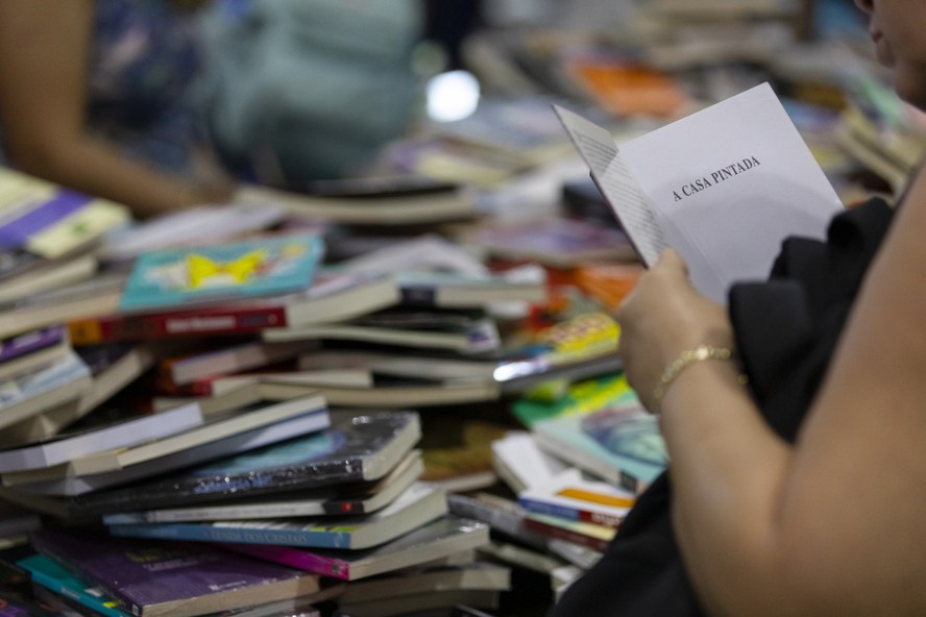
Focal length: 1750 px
Input: What's the z-distance of the purple book at column 384, row 553 from the camera in inches? Round it.
Output: roughly 45 inches
Input: Depth-wise, the teal book cover at column 223, row 271 or point column 412, row 510: which comes first?
Output: point column 412, row 510
Input: Depth-wise, point column 712, row 404 or the colorful book cover at column 272, row 465: which comes first?
Output: point column 712, row 404
Input: what is distance of the open white book at column 712, row 186 to the camera
Measure in inches. Round it.
Output: roughly 41 inches
Input: Tell me which of point column 45, row 239 and point column 750, row 205 sits nearer to the lens.
Output: point column 750, row 205
Input: Could you estimate how far the book lying flat at column 308, row 526 is from the camera in inches? Round it.
Output: roughly 45 inches
Input: Roughly how far is the purple book at column 384, row 553 from the book lying flat at column 308, row 526 in the actual scene in inches? Round it.
Output: roughly 2 inches
